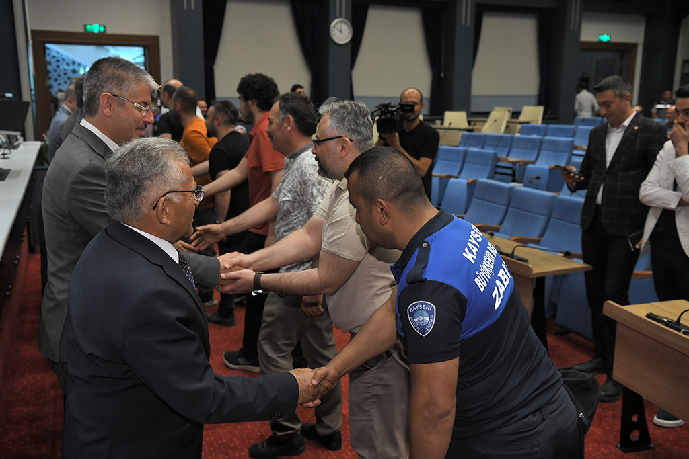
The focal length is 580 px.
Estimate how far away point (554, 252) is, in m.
3.547
